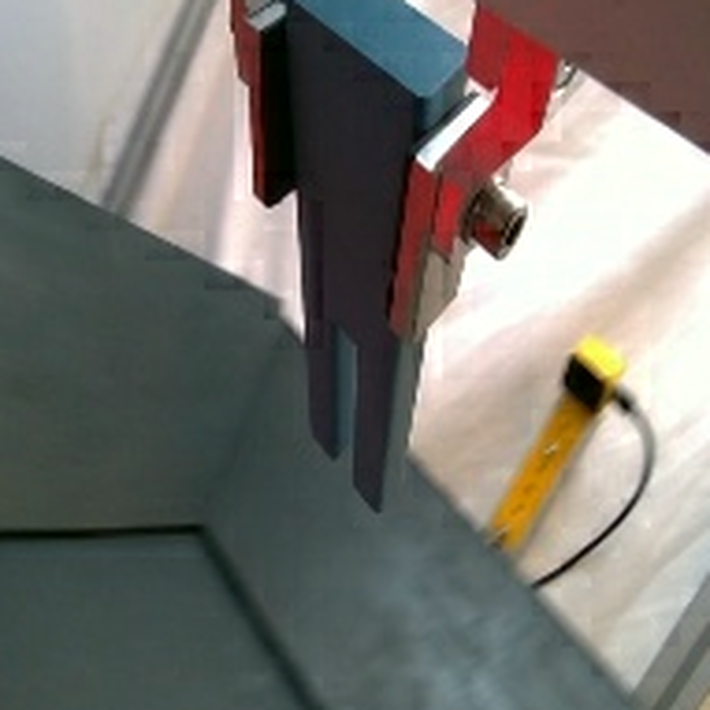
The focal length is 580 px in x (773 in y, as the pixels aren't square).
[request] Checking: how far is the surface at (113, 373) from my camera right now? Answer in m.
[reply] Estimated at 0.481 meters.
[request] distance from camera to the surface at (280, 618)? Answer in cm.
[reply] Maybe 51.0 centimeters.
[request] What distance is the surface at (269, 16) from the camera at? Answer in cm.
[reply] I'd say 12.5 centimeters.
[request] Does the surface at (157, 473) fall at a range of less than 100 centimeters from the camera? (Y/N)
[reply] Y
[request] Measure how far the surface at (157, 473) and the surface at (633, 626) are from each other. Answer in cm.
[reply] About 47.2 centimeters.
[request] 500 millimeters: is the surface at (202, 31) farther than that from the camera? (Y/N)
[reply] Y
